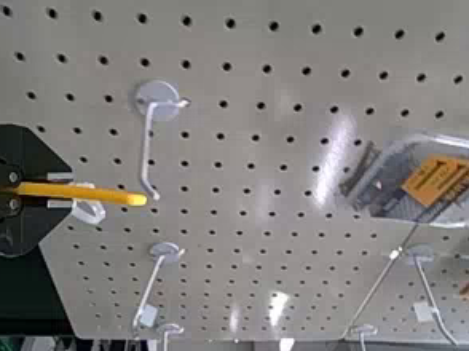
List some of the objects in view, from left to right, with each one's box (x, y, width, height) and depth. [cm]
1. white metal hook: [131, 243, 54, 95], 37.8 cm
2. white metal hook: [134, 80, 56, 121], 26.2 cm
3. white metal hook: [407, 244, 51, 102], 39.1 cm

